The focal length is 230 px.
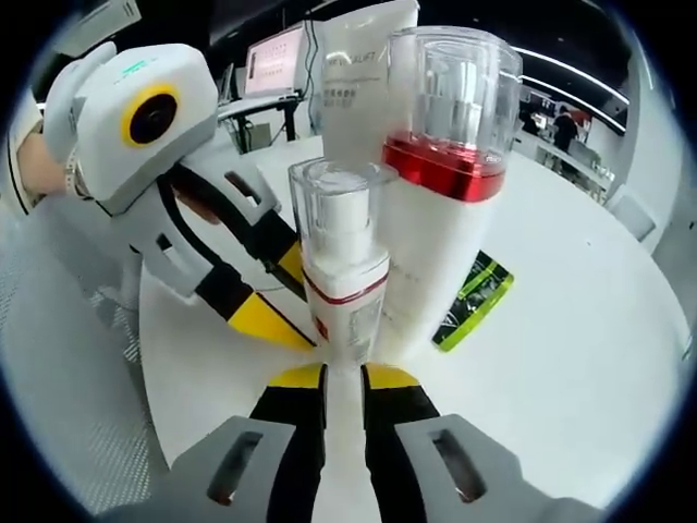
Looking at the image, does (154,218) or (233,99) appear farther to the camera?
(233,99)

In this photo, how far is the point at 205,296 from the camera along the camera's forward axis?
0.10m

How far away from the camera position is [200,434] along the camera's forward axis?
95 mm

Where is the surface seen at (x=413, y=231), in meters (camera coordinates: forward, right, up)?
(0.071, 0.022, 0.010)

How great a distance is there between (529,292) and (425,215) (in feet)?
0.67

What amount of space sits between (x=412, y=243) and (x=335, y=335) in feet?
0.17

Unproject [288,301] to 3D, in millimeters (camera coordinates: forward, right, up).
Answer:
(180, -46, -31)

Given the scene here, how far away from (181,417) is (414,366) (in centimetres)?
16.8

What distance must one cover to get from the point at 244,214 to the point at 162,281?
56 mm

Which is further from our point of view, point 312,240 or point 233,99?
point 233,99

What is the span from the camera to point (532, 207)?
0.32m

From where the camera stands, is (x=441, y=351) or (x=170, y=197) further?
(x=441, y=351)

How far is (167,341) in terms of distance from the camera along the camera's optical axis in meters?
0.14

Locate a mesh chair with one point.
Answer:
[65, 381]

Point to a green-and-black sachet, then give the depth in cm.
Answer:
(475, 301), 17.2 cm

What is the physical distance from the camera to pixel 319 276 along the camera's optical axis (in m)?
0.08

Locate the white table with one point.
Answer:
(566, 360)

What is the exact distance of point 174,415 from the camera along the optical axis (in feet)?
0.33

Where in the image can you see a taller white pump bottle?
(441, 196)

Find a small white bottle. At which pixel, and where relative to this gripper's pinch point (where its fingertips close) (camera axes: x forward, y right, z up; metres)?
(341, 271), offset (-0.055, -0.013, 0.052)

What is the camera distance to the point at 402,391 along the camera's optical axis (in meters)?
0.08

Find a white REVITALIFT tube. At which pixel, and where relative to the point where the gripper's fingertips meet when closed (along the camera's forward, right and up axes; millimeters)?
(349, 75), offset (-53, -10, 135)

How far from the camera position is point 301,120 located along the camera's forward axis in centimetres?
193.4
